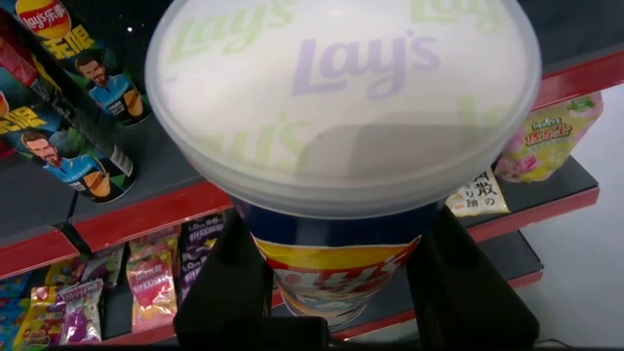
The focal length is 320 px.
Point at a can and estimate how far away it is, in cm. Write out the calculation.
Position in the image: (88, 59)
Opposite edges: (63, 68), (96, 37)
Size in the image = √((96 − 63)² + (68 − 37)²) = 45 px
Real size ≈ 5.5 cm
Depth = focal length × real size ÷ size in the image = 320 × 5.5 ÷ 45 = 39.1 cm
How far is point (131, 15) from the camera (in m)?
0.483
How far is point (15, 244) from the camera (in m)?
0.372
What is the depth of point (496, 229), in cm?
70.1
